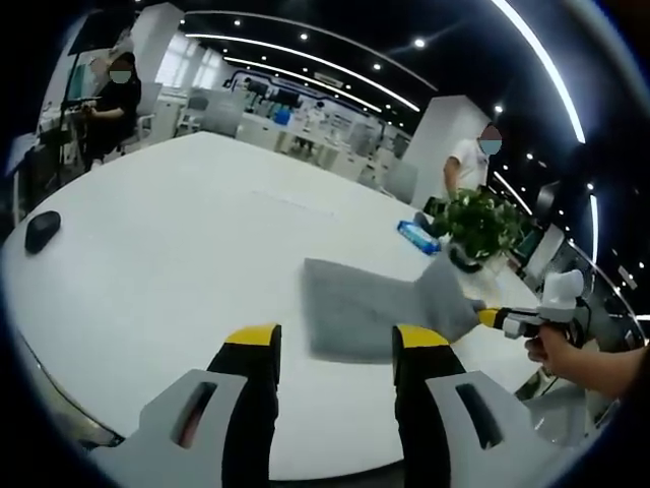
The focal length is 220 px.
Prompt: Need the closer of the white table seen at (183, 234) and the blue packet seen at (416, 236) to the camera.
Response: That would be the white table.

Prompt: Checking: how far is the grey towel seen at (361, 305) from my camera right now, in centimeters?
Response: About 33.4 centimeters.

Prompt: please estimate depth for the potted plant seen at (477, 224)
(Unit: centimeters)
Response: About 64.3 centimeters.

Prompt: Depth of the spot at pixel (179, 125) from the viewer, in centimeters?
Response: The depth is 184.9 centimeters.

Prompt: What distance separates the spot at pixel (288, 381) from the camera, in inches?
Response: I'd say 7.1 inches.

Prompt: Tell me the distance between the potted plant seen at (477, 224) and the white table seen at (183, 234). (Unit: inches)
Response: My estimate is 32.9 inches.

